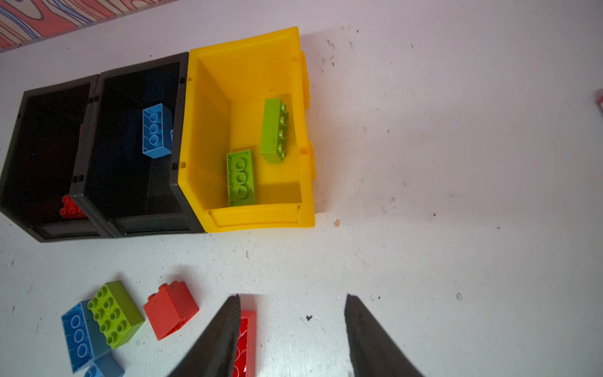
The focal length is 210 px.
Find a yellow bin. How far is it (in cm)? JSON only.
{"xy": [241, 72], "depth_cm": 24.5}
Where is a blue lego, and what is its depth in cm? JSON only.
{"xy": [155, 114], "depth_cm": 29.0}
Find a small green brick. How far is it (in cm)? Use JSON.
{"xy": [118, 316], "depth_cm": 24.4}
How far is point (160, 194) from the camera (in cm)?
28.7
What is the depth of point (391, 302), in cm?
20.9
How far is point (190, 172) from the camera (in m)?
0.20
